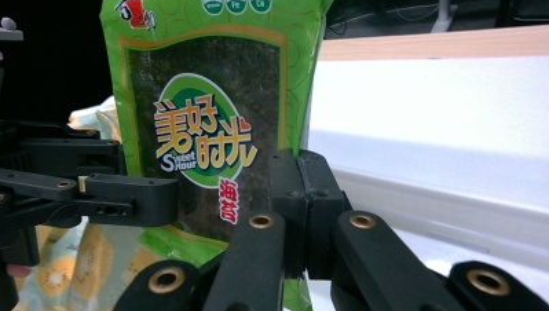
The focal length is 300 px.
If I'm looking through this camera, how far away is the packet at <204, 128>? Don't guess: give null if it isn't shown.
It's about 118 millimeters away.
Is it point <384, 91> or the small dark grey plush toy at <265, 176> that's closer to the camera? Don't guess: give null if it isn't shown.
null
